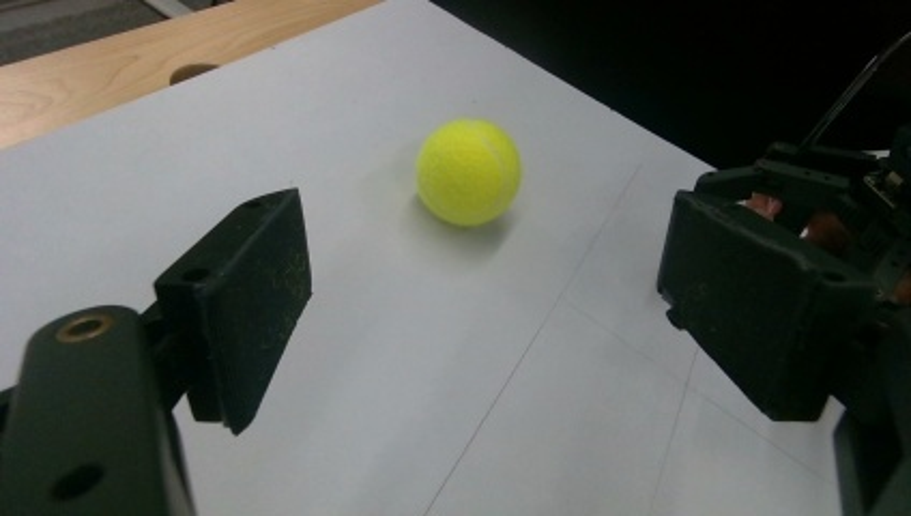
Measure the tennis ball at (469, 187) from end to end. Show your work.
Actual span ≈ 6.3 cm
Edge pixels: (469, 119), (469, 224)
Span in pixels = 224 - 119 = 105 px
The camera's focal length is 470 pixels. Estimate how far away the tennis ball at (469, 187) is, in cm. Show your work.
Distance = focal length × actual span / span in pixels = 470 × 6.3 / 105 = 28.2 cm
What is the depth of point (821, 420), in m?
0.29
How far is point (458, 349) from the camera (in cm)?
25.9
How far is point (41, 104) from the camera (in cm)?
31.3
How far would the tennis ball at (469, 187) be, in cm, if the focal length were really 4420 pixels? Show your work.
Distance = focal length × actual span / span in pixels = 4420 × 6.3 / 105 = 265.2 cm
